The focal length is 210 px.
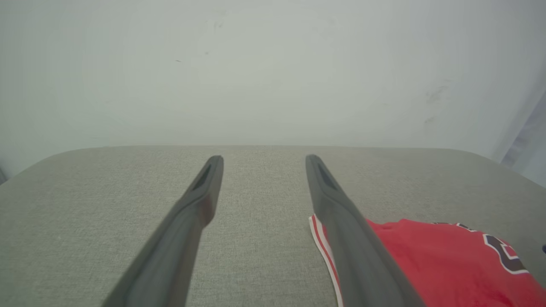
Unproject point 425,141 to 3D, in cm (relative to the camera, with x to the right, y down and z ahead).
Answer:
(60.5, -2.0, 81.2)

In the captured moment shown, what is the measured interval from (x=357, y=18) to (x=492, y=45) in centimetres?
52.0

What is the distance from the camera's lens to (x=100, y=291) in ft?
0.602

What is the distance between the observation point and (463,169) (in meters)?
0.452

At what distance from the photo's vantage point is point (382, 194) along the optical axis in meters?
0.340

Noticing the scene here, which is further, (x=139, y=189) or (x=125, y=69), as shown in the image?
(x=125, y=69)

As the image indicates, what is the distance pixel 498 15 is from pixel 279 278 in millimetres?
997

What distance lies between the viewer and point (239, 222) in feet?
0.880

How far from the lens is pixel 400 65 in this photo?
2.132 feet

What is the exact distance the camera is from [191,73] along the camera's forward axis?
0.576 m

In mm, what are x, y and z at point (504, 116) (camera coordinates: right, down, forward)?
(962, -127, 813)

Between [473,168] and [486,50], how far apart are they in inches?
19.96

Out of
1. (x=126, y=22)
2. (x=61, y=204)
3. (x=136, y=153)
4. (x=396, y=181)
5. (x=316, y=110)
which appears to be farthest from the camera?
(x=316, y=110)

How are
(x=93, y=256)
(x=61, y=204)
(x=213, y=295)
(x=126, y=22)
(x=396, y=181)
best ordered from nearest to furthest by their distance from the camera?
(x=213, y=295) < (x=93, y=256) < (x=61, y=204) < (x=396, y=181) < (x=126, y=22)

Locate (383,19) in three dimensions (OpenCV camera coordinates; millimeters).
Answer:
(316, -362, 580)

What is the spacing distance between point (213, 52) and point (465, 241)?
0.614 metres

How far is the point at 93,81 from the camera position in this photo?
0.551 meters

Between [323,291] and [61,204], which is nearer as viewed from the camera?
[323,291]

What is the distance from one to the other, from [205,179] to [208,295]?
166mm

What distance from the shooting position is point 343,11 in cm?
55.6

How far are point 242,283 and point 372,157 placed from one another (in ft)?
1.262

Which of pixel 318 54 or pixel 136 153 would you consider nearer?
pixel 136 153

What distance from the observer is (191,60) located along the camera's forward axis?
56.0 cm
